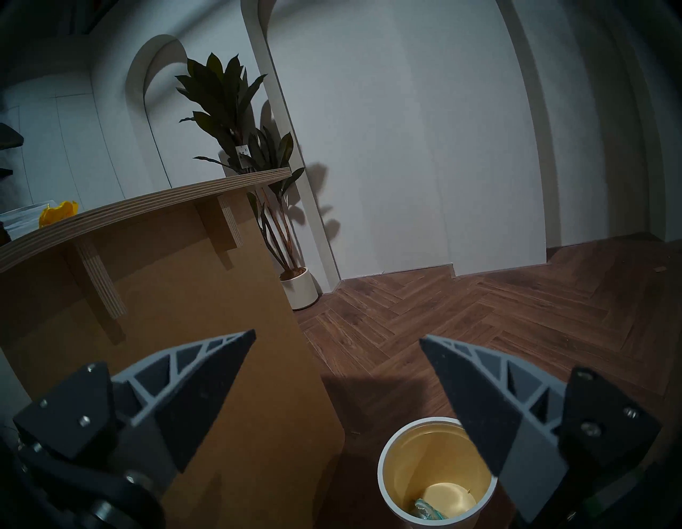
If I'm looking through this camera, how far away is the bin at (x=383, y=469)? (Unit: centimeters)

41.7 cm

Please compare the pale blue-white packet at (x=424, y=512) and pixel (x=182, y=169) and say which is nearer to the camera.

The pale blue-white packet at (x=424, y=512)

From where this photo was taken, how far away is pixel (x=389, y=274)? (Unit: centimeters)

175.7 cm

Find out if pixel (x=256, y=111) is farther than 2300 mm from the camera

No

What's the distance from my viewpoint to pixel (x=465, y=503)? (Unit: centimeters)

44.4 cm

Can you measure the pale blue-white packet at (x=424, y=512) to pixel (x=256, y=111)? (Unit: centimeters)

186.3 cm

